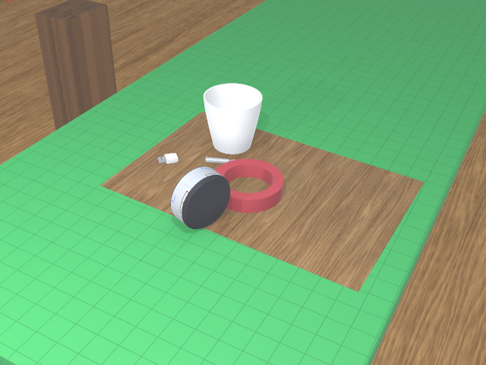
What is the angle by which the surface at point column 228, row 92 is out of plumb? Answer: approximately 7 deg
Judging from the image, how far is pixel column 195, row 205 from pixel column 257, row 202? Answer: approximately 4.2 inches
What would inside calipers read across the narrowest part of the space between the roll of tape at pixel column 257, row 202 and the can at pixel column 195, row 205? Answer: approximately 0.3 inches
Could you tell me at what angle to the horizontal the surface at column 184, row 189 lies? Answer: approximately 45 deg
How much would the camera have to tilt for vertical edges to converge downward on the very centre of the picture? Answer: approximately 55 deg
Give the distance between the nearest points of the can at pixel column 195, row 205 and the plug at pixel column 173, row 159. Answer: approximately 5.2 inches
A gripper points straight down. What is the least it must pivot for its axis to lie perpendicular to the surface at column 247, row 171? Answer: approximately 90 deg
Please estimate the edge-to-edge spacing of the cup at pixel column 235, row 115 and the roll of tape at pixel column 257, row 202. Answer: approximately 1.8 inches
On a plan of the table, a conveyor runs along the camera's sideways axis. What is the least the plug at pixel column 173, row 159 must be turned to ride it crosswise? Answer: approximately 70 deg
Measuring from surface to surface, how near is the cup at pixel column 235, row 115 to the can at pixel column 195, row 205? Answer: approximately 5.2 inches
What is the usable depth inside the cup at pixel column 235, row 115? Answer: approximately 3.5 inches
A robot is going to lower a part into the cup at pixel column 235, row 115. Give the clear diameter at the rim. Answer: approximately 3.6 inches
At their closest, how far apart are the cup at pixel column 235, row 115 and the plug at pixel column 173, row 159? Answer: approximately 2.7 inches
